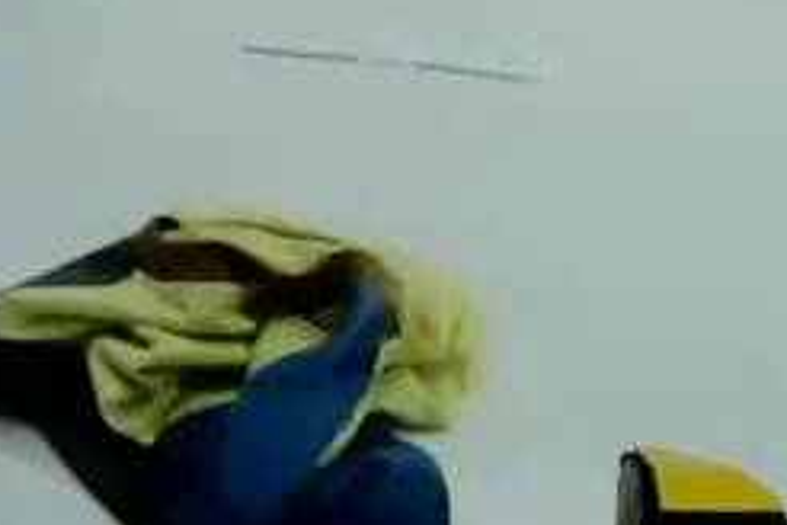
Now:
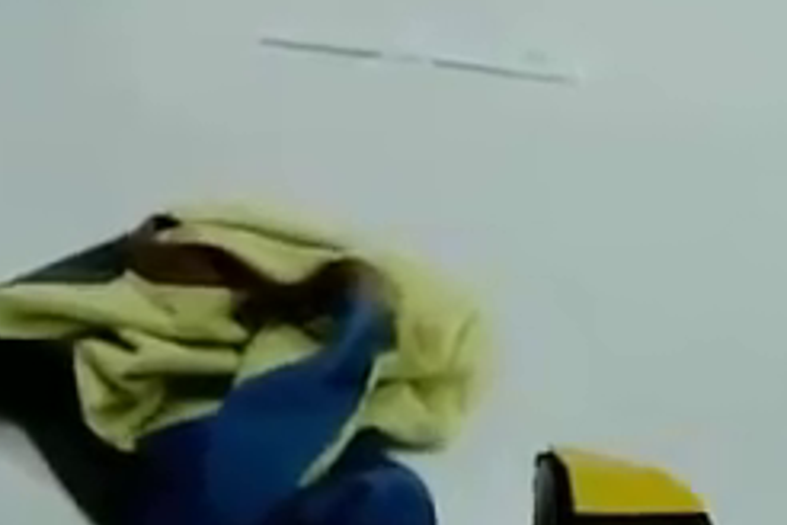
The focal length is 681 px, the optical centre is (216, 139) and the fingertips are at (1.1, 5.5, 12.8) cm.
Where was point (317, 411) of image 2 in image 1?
[329, 397]
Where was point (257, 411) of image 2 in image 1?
[271, 399]
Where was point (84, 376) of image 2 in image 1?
[99, 373]
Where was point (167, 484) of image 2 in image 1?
[188, 474]
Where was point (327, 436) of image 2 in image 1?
[340, 420]
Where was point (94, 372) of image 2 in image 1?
[109, 369]
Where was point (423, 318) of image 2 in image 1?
[423, 306]
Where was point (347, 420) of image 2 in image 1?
[357, 405]
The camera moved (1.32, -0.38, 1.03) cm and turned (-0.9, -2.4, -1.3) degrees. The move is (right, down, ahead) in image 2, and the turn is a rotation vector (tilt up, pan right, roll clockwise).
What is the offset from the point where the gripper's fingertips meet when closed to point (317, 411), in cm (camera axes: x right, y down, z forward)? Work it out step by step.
Same point in image 1: (329, 397)
Lens distortion: large, but it has little effect on this depth
With the camera's turn undone = (329, 397) rotated by (0.9, 2.4, 1.3) degrees = (352, 390)
Parallax in x = 352 − 317 = 35 px
Pixels from centre = 352 − 216 = 136 px
Depth = (focal length × move right − pixels from centre × move ahead) ÷ parallax = (681 × 1.32 − 136 × 1.03) ÷ 35 = (898.92 − 140.08) ÷ 35 = 758.84 ÷ 35 = 21.7 cm
Right of the camera ≈ 3.4 cm
Down from the camera ≈ 9.2 cm
Offset = (right, down, depth) − fingertips = (3.4, 9.2, 21.7) − (1.1, 5.5, 12.8) = (2.3, 3.7, 8.9) cm
Between the fingers? no
